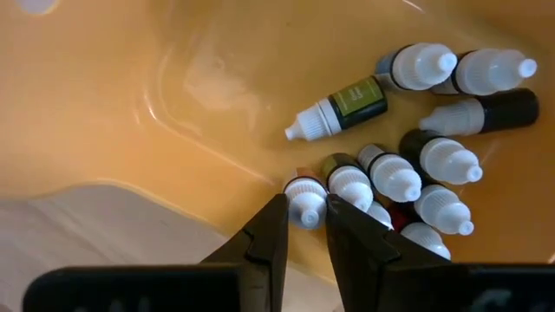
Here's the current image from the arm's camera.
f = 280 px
Operator: If objects were handed over in order from the top of the image to the bottom, which of the tiny bottle @ (492, 69) or the small white-capped bottle @ (392, 173) would be handed over first?
Robot: the tiny bottle
Operator: If the image were flipped left-to-right, on which side of the tiny bottle @ (492, 69) would the small white-capped bottle @ (392, 173) be, right or left?
Robot: right
Operator: In image coordinates where y increases downward, which object has the bigger y value: the small white-capped bottle @ (392, 173) or the tiny bottle @ (492, 69)?
Robot: the small white-capped bottle
Operator: Suppose the small white-capped bottle @ (392, 173) and the tiny bottle @ (492, 69) swapped positions. From the camera's view, which side of the tiny bottle @ (492, 69) would the small white-capped bottle @ (392, 173) sit on, left or right?
Robot: right
